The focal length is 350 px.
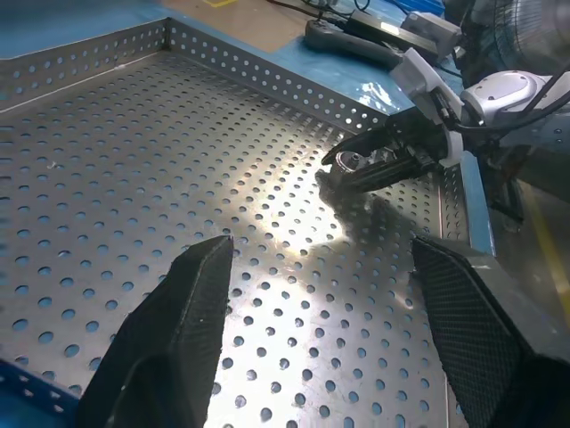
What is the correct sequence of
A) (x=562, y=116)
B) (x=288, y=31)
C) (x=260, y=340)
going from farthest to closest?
(x=288, y=31) → (x=562, y=116) → (x=260, y=340)

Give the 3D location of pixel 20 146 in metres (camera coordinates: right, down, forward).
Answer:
(-0.195, -0.051, 0.256)

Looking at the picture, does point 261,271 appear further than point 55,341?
Yes

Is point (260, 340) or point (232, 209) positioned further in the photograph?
point (232, 209)

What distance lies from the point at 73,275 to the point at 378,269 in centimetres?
21.6

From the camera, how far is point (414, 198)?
0.380 metres

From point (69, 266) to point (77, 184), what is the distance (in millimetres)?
70

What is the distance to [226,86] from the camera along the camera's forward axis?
0.428 m

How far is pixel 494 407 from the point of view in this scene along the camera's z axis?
6.4cm

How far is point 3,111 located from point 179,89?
16.6 cm

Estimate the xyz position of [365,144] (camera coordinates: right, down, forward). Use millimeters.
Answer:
(83, -72, 355)

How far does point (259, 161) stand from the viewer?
34.2cm

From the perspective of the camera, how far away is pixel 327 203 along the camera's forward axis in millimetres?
326

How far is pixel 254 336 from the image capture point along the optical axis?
212 millimetres

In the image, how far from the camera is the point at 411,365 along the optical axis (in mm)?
228

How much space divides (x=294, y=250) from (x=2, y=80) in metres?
0.273

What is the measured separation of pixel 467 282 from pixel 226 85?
415 mm

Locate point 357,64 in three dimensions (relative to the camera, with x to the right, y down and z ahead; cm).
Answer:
(13.9, -28.7, 65.7)

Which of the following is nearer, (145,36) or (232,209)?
(232,209)

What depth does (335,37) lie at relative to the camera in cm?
64.6

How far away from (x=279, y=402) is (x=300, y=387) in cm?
1.6

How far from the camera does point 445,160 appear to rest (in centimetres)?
30.7

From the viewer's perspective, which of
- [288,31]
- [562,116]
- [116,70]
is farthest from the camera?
[288,31]
